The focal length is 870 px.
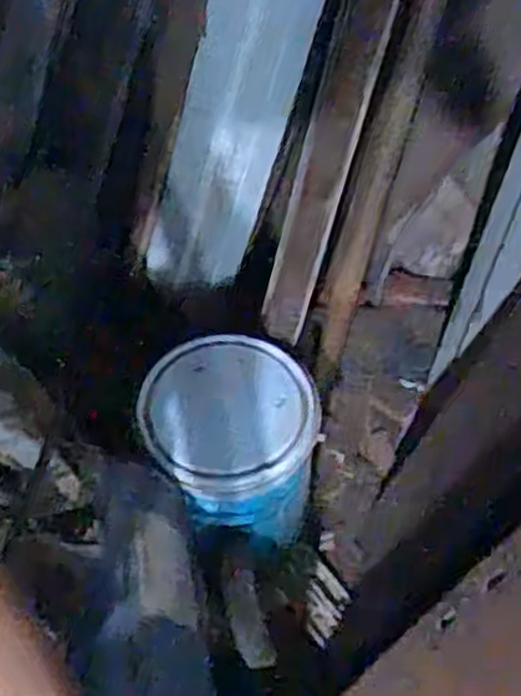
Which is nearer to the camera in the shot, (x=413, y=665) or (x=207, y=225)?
(x=413, y=665)

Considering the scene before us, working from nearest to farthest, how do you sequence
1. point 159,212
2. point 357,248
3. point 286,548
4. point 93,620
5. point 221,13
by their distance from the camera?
1. point 93,620
2. point 221,13
3. point 286,548
4. point 159,212
5. point 357,248

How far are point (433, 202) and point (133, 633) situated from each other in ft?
2.383

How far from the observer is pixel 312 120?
0.931m

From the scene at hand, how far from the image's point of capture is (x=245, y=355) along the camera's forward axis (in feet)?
2.945

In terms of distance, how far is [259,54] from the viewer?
0.917 m

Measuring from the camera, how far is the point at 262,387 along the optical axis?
89.4 cm

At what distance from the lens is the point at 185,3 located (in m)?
0.876

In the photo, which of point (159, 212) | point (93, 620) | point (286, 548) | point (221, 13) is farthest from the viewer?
point (159, 212)

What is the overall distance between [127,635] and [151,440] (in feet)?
0.707

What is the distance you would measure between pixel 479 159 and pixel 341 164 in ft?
0.963

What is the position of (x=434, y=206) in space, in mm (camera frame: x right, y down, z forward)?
(235, -192, 1176)

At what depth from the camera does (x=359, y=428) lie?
1083mm

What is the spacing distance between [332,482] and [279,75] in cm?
48.0

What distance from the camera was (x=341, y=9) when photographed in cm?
82.6

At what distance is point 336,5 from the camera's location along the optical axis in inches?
32.43

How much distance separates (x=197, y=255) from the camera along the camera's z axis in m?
1.082

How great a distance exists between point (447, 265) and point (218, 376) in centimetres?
42.0

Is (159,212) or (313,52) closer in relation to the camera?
(313,52)

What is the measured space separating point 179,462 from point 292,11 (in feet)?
1.526

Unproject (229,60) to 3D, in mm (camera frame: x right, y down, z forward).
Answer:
(-34, -316, 932)

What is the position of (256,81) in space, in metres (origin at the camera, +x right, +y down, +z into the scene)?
(-0.004, -0.296, 0.948)

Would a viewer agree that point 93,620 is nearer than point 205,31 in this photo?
Yes
